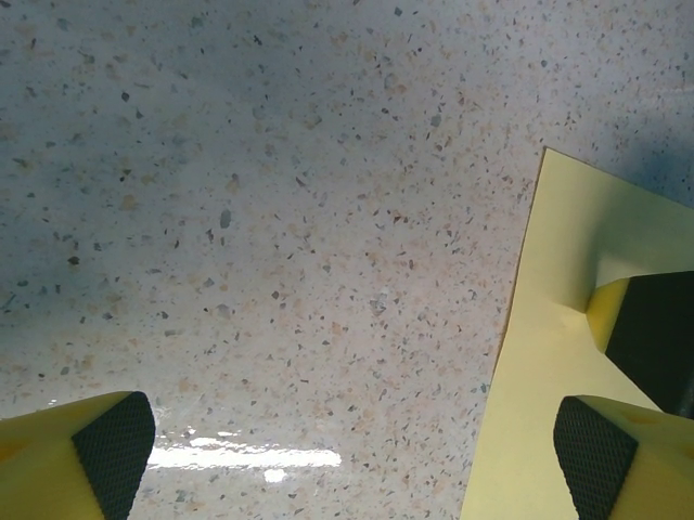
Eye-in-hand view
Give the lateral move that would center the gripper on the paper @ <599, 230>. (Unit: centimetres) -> Should be 12.4 cm right.
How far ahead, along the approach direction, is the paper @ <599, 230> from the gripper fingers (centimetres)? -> Approx. 13.0 cm.
